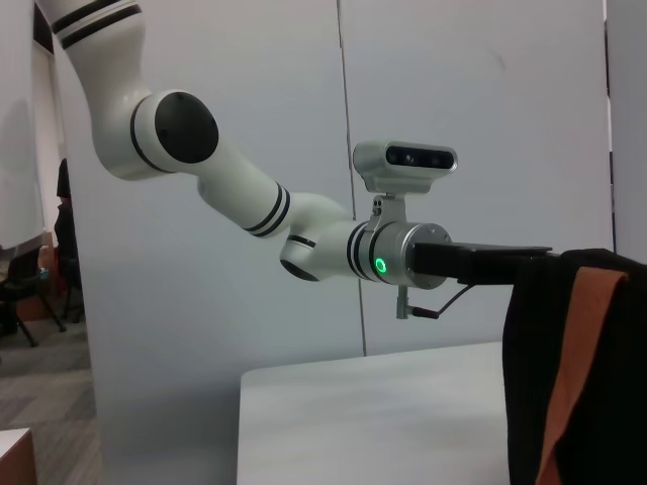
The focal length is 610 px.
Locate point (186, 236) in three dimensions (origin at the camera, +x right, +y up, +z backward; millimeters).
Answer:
(-206, 10, -878)

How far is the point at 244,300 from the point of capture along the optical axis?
35.38 inches

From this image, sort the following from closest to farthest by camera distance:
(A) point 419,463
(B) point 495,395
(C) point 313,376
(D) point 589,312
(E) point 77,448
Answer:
(D) point 589,312
(A) point 419,463
(B) point 495,395
(C) point 313,376
(E) point 77,448

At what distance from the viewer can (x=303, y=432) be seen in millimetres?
645

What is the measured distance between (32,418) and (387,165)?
9.949 feet

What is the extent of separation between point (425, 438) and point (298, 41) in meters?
0.56

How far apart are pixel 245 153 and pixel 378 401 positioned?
39.4 centimetres

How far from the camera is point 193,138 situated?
511mm

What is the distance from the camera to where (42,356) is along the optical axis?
4.14 m

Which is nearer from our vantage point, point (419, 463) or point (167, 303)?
point (419, 463)

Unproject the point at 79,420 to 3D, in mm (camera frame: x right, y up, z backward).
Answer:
(-1191, -841, -2934)

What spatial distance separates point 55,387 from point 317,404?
318.1cm

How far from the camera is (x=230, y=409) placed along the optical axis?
91.3cm

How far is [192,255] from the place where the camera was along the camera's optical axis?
2.892 ft

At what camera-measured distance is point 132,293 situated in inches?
34.49

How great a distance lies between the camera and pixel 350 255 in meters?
0.59

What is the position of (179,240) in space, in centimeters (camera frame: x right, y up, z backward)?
(-21.6, 0.4, -87.7)

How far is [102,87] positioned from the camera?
502 mm

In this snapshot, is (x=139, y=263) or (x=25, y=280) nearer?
(x=139, y=263)

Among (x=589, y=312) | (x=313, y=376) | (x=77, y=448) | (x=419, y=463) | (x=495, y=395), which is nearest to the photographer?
(x=589, y=312)

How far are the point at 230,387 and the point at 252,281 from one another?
162 millimetres

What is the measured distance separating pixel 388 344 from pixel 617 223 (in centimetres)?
40.0
